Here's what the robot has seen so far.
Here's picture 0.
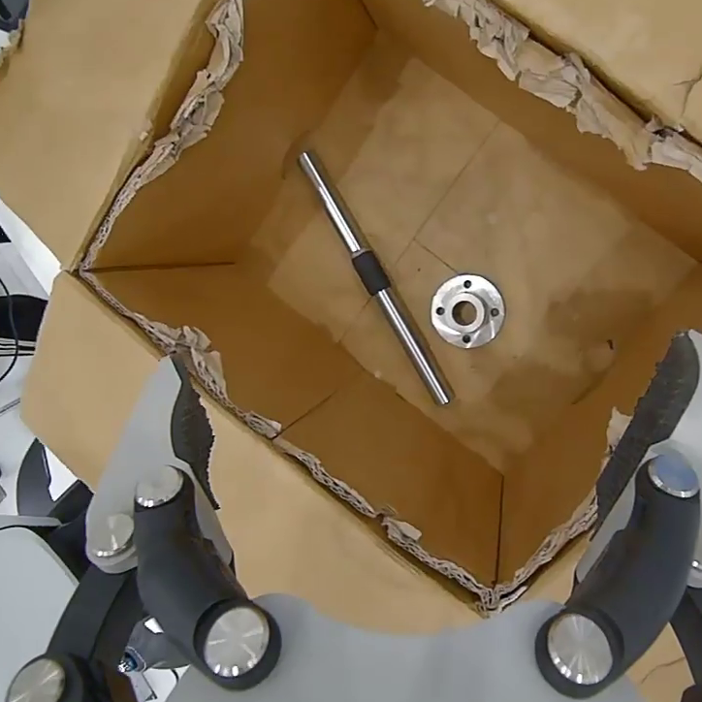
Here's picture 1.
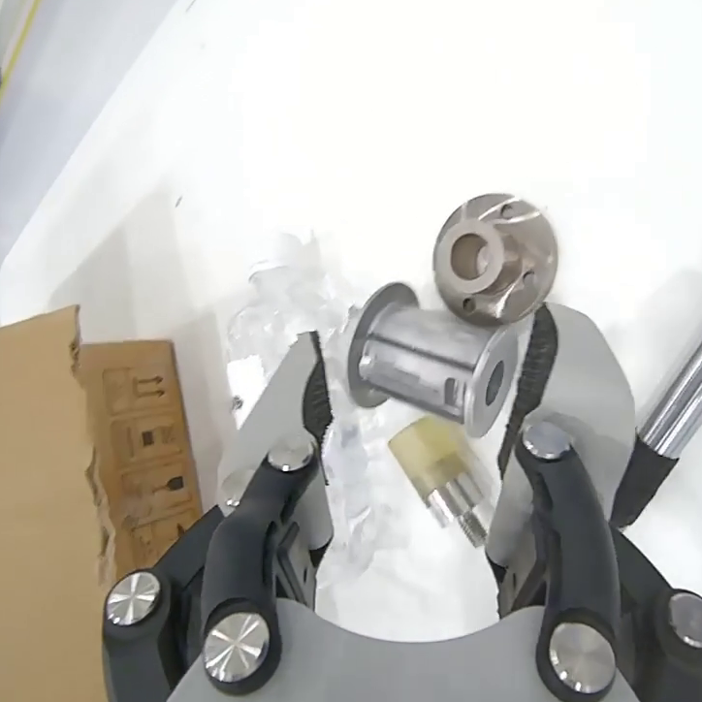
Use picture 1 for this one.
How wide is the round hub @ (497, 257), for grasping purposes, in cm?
5.0 centimetres.
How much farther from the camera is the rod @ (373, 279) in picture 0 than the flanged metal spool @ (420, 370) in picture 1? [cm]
19.7 centimetres.
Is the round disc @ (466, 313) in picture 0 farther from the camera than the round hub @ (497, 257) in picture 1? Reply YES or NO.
YES.
